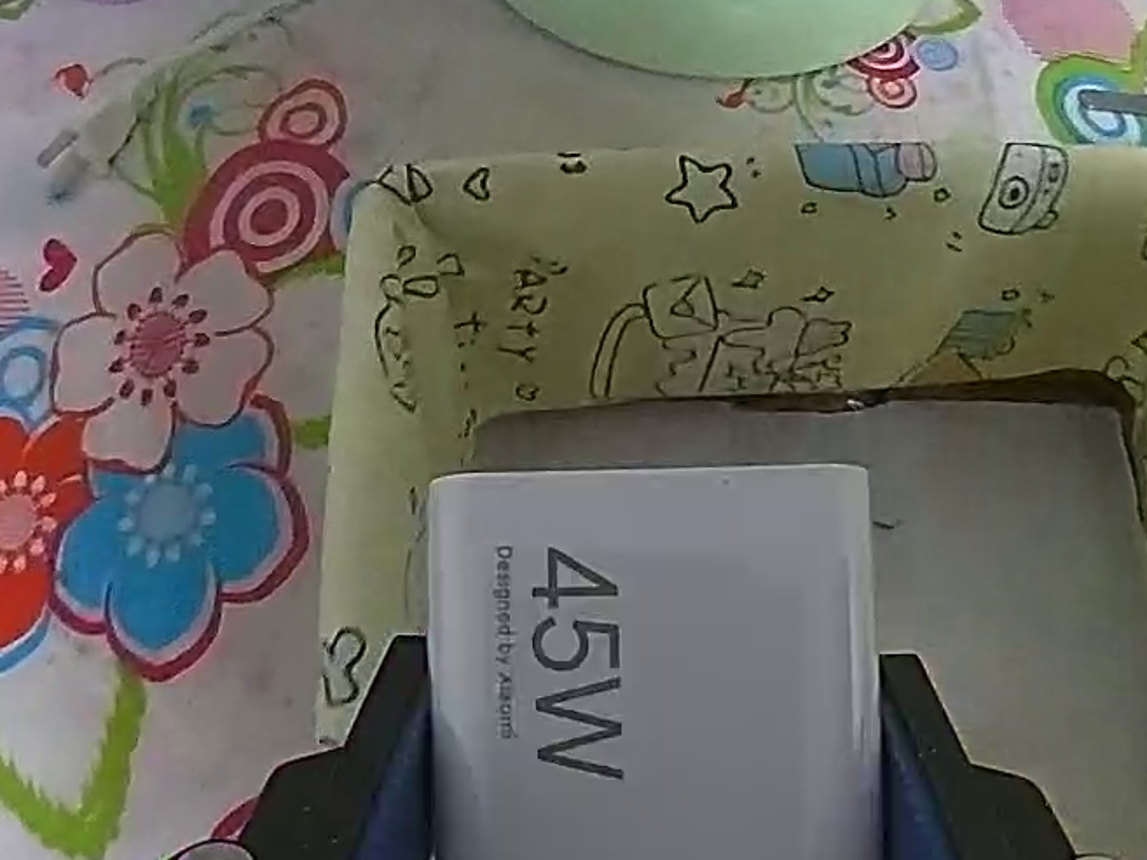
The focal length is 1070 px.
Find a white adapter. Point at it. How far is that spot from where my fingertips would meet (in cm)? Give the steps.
Where the fingertips would meet: pixel (644, 671), depth ~ 13.1 cm
White adapter: pixel (650, 651), depth ~ 9.9 cm
Forward = object depth - fingertip depth = 9.9 - 13.1 = -3.2 cm
Right of the fingertips ~ 0.1 cm
Down from the fingertips ~ -1.0 cm
Straight-line distance = sqrt(forward**2 + right**2 + down**2) = sqrt((-3.2)**2 + 0.1**2 + (-1.0)**2) = 3.4 cm
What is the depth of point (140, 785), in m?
0.228
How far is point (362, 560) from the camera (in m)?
0.162
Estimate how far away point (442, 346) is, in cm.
21.3
